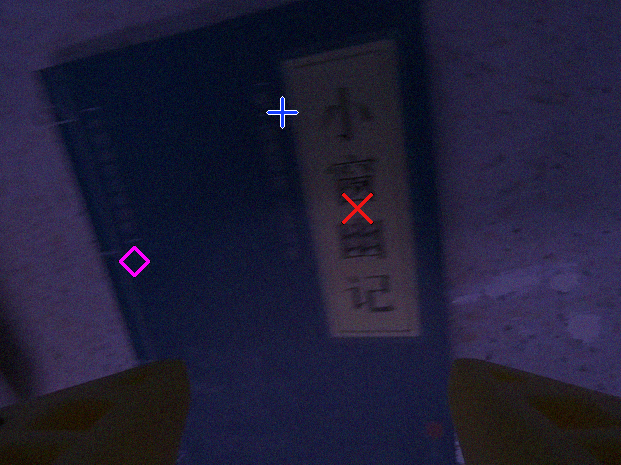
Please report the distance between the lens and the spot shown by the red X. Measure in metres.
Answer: 0.117 m
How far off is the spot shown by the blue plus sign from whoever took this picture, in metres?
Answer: 0.112 m
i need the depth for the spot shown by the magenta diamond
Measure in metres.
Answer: 0.142 m
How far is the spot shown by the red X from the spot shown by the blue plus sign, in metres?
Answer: 0.036 m
